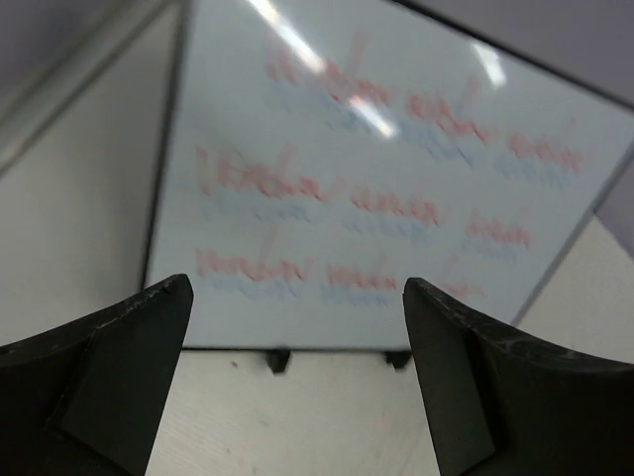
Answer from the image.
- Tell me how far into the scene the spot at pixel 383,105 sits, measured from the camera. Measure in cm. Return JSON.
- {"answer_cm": 27.0}
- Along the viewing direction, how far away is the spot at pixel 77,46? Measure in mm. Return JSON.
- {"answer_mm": 340}
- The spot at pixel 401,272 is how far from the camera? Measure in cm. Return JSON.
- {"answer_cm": 35.5}
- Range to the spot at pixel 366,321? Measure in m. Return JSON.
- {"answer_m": 0.377}
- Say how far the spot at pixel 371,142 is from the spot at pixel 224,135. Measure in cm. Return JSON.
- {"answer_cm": 10.5}
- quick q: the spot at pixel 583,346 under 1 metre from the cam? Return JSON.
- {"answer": true}
